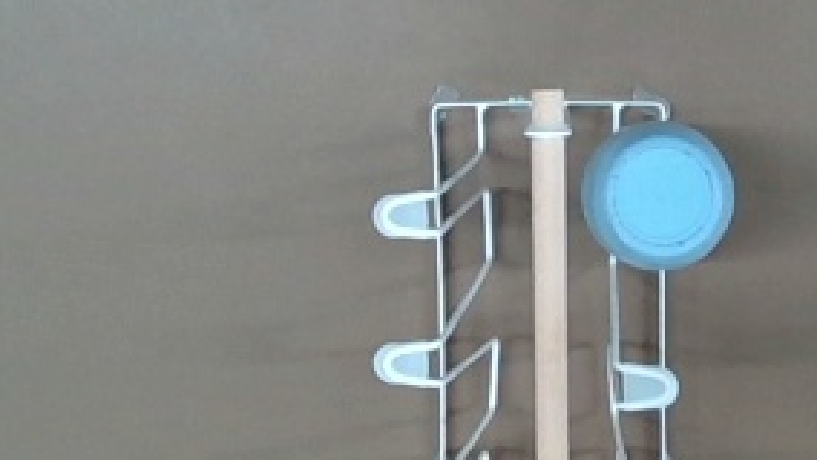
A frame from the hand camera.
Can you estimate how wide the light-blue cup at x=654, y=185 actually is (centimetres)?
approx. 6.5 centimetres
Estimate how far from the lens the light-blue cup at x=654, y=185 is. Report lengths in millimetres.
approx. 483 millimetres
